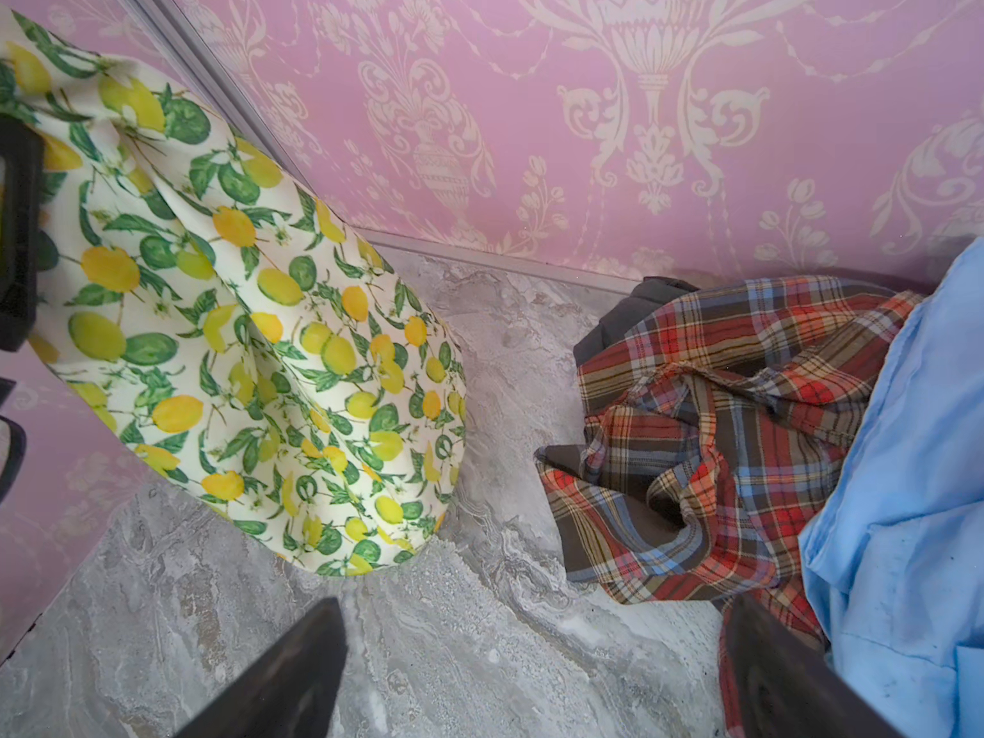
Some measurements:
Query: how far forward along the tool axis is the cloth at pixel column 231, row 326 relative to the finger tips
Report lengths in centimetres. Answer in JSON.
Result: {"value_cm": 19.3}
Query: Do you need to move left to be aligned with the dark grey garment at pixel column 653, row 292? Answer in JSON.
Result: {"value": false}
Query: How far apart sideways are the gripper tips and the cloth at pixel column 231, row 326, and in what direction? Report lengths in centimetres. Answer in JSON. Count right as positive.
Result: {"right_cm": -18.4}
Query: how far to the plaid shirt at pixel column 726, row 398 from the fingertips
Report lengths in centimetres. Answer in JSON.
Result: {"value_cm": 26.8}
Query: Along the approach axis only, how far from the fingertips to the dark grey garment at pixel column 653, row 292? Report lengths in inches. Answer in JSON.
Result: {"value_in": 13.6}
